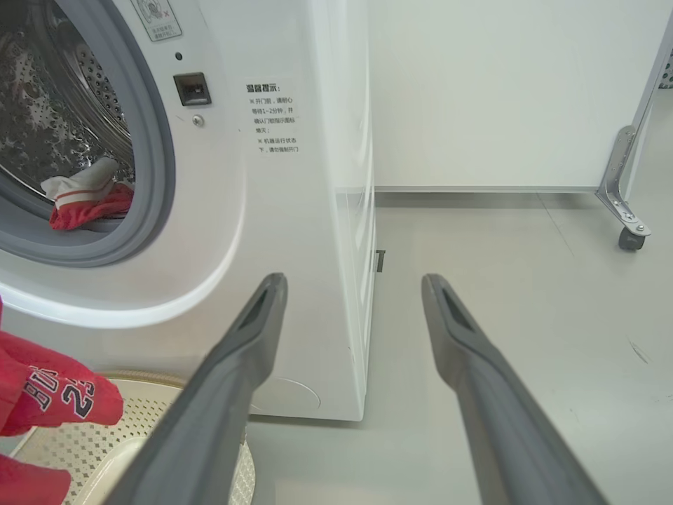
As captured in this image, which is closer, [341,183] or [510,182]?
[341,183]

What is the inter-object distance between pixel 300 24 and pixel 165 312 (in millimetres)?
310

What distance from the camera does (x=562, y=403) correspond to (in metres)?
0.482

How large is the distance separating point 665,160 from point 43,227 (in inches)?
63.86

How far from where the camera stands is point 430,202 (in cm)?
102.4

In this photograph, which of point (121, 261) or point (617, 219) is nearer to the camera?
point (121, 261)

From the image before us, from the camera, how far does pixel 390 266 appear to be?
0.791 meters

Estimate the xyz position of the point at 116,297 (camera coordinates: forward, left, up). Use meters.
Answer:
(0.388, 0.252, -0.051)

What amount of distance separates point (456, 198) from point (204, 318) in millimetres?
853

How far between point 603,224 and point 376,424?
30.54 inches

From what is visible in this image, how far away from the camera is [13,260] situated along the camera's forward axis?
1.237 feet

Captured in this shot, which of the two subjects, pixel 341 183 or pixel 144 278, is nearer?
pixel 341 183

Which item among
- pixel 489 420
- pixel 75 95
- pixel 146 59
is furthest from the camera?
pixel 75 95

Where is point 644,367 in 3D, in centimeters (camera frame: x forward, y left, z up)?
(51.4, -49.1, -18.2)

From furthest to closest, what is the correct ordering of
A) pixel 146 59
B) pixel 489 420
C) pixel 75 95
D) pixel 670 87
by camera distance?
pixel 670 87
pixel 75 95
pixel 146 59
pixel 489 420

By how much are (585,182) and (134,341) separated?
0.996 meters

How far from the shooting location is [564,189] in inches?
33.74

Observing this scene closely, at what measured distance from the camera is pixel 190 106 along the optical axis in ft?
0.843

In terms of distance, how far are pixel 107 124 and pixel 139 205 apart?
1.421 ft

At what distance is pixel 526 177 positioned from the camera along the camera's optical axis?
0.853 m

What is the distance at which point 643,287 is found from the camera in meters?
0.655

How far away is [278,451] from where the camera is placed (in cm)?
47.1

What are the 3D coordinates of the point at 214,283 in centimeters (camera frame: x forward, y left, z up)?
(33.6, 12.1, -3.0)
